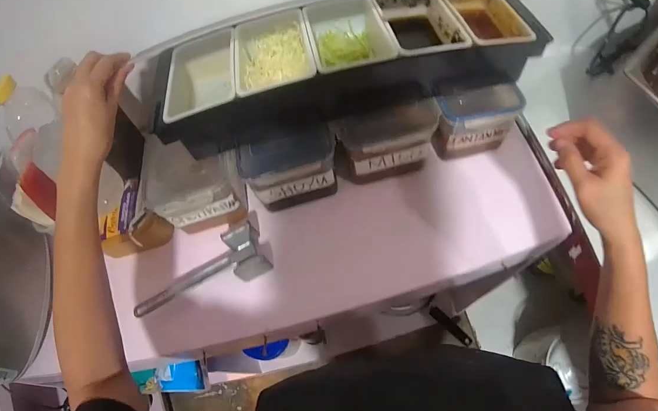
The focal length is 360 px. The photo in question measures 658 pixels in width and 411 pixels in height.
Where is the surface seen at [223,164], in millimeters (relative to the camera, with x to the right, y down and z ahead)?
(-134, -50, 441)

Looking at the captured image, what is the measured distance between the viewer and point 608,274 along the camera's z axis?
0.252 meters

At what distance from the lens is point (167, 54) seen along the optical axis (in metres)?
0.409

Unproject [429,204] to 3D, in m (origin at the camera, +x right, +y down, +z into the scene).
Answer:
(0.142, -0.001, 0.500)

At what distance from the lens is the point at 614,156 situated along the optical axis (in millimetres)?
224

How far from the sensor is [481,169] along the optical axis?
51.1cm

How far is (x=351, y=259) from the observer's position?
47.9 cm

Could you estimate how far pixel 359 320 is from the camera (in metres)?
1.108

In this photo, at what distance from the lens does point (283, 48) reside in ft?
1.396

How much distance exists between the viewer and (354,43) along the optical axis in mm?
441

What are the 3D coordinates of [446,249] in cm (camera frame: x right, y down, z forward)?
(15.7, 6.0, 46.8)

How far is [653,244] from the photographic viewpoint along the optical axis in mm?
416
